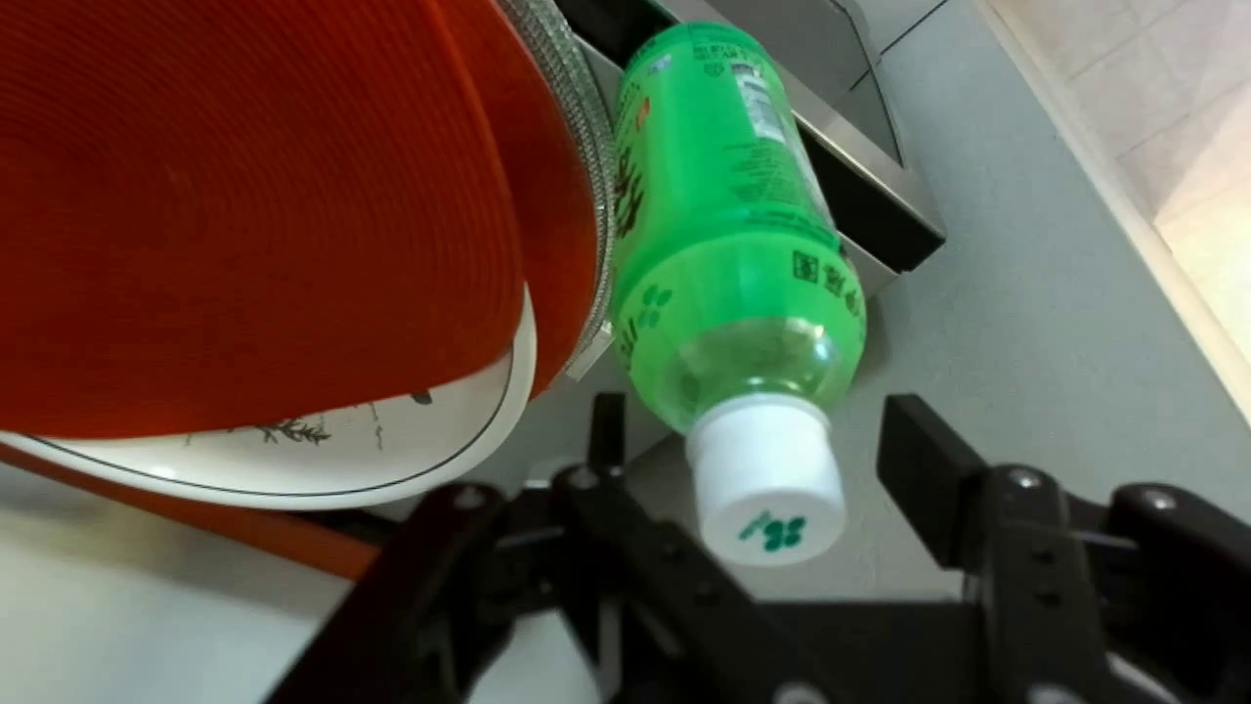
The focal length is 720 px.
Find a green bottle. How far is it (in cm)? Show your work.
Location: (736, 311)
Endpoints: (614, 342), (843, 252)
Size in the image = √((843 − 614)² + (342 − 252)²) = 246 px
True size ≈ 6.1 cm
Depth = focal length × true size ÷ size in the image = 720 × 6.1 ÷ 246 = 17.9 cm
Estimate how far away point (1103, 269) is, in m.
0.35
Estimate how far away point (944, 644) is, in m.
0.09
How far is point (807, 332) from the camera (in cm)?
16.2
